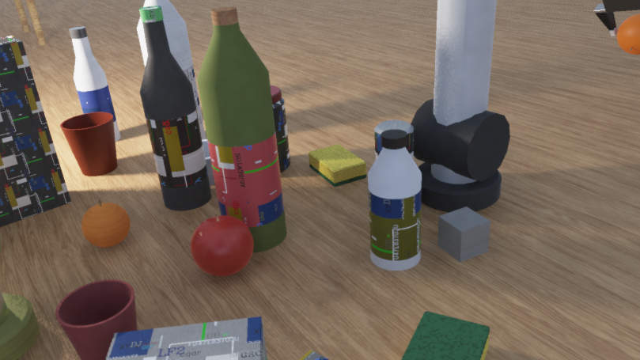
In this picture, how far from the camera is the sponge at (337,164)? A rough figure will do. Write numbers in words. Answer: Nine hundred nineteen millimetres
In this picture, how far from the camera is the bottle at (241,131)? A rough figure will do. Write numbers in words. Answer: Six hundred eighty millimetres
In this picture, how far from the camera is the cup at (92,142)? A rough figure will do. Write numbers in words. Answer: Nine hundred eighty-three millimetres
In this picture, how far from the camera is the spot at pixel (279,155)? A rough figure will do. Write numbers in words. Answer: Nine hundred fifty-three millimetres
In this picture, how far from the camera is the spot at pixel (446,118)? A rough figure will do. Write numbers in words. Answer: Seven hundred eighty-three millimetres
